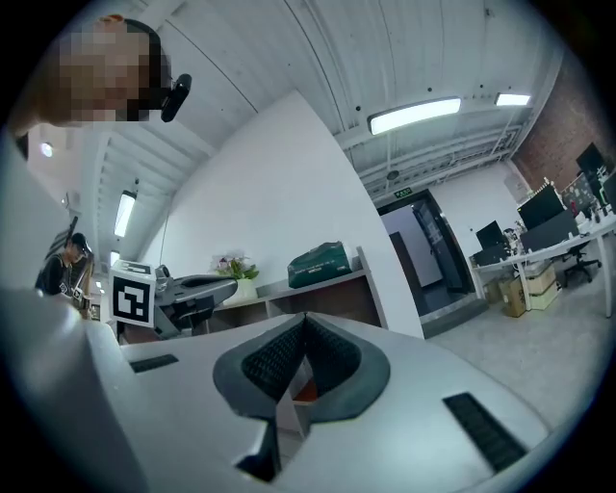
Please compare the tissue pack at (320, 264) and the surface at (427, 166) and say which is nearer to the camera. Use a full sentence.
In the comparison between the tissue pack at (320, 264) and the surface at (427, 166), the closer to the camera is the tissue pack at (320, 264).
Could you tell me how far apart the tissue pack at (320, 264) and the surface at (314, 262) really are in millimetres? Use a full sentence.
Between the tissue pack at (320, 264) and the surface at (314, 262), the distance is 19 millimetres.
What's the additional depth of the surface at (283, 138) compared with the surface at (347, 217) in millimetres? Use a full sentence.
The camera's distance to the surface at (283, 138) is greater than its distance to the surface at (347, 217) by 283 millimetres.
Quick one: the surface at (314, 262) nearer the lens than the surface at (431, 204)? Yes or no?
yes
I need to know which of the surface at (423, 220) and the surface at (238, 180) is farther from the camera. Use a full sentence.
Out of the surface at (423, 220) and the surface at (238, 180), the one further from the camera is the surface at (423, 220).
